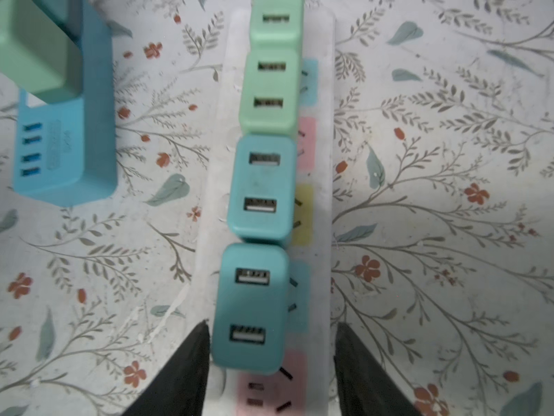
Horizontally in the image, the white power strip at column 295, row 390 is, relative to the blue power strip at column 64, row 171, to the right.
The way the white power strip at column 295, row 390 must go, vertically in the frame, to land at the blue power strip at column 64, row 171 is up.
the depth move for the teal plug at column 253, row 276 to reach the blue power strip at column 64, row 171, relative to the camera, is farther
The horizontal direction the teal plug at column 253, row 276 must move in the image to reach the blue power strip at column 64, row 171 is left.
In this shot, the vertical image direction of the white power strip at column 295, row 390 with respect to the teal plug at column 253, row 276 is down.
